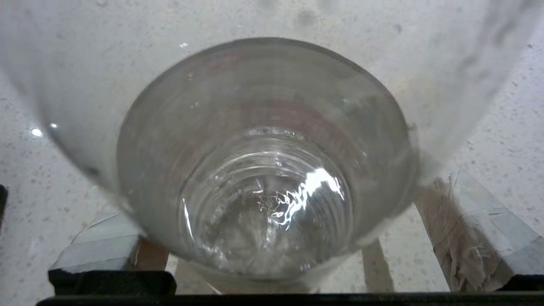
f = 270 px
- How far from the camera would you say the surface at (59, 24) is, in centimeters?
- Maybe 22.7 centimeters.
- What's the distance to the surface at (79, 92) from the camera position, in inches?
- About 7.3 inches from the camera.
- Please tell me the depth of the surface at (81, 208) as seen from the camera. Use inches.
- Roughly 6.3 inches from the viewpoint.
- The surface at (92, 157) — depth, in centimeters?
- It's roughly 16.4 centimeters from the lens.
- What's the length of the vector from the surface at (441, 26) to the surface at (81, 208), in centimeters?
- Around 29.7 centimeters.
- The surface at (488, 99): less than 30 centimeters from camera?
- yep
